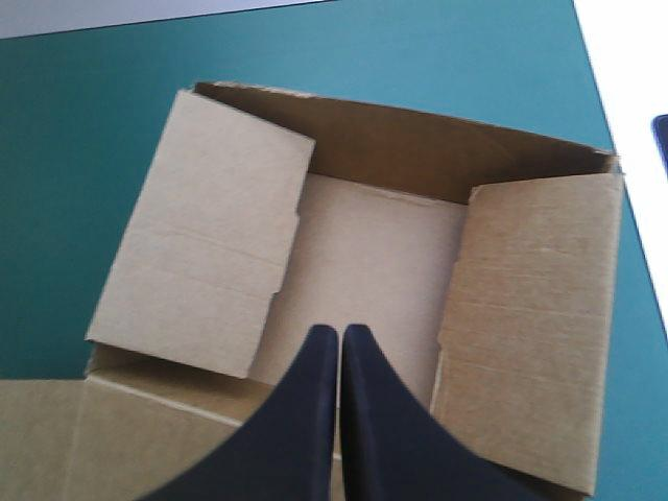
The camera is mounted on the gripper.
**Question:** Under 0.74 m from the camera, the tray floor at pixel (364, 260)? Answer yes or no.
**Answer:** Yes

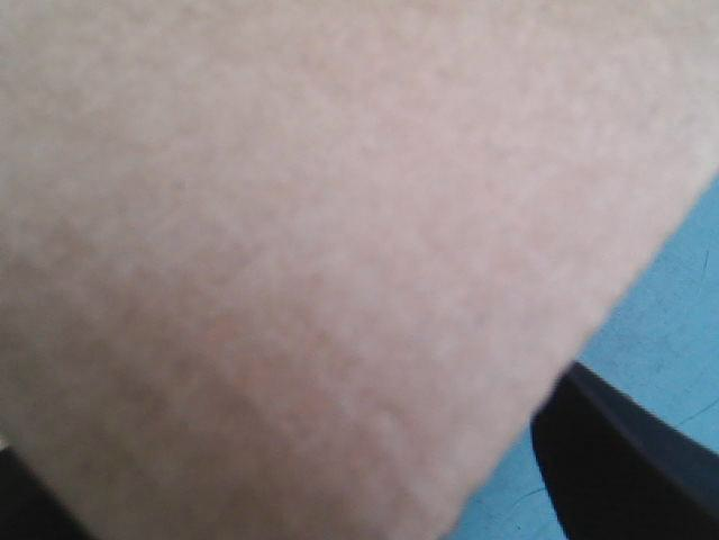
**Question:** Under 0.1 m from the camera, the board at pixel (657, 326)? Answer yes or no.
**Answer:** No

